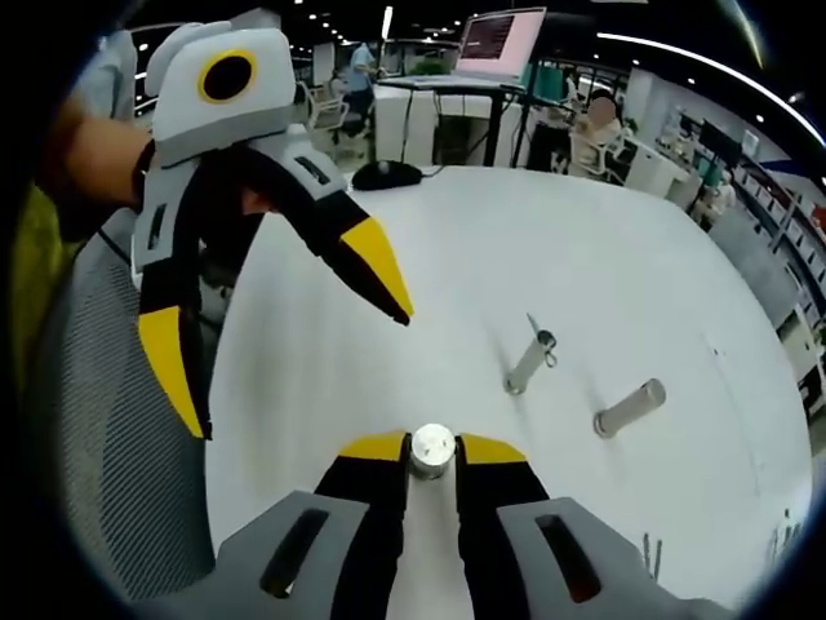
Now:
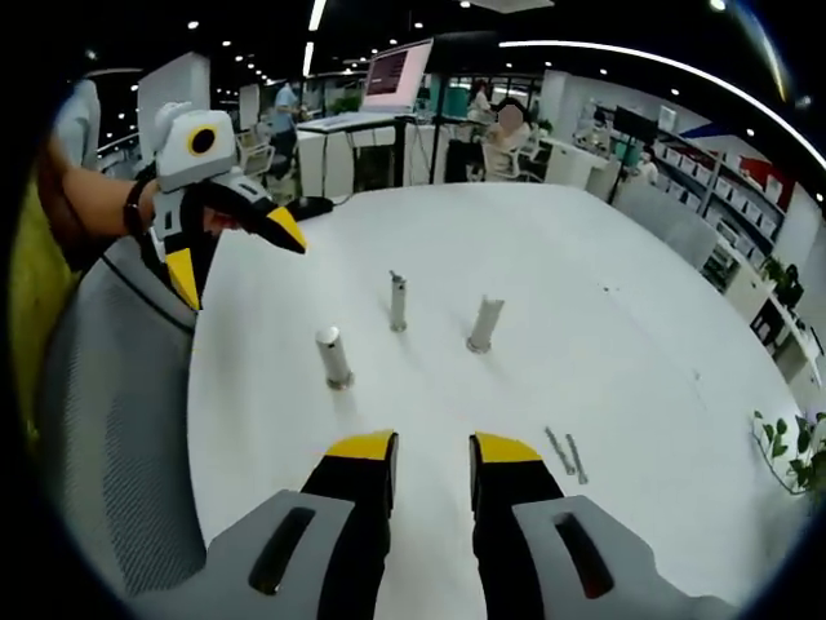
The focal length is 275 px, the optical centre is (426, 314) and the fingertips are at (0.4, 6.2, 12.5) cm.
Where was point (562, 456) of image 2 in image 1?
[646, 559]
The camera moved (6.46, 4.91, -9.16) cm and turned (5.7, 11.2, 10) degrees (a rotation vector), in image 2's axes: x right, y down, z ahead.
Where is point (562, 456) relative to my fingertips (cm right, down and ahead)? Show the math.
Match in image 1: (646, 559)
Lens distortion: too large to triangulate
Estimated depth: about 19.2 cm
Right of the camera: about 11.7 cm
Down from the camera: about 12.2 cm
Offset = (right, down, depth) - fingertips = (11.7, 12.2, 19.2) - (0.4, 6.2, 12.5) = (11.3, 6.0, 6.7) cm
Between the fingers? no
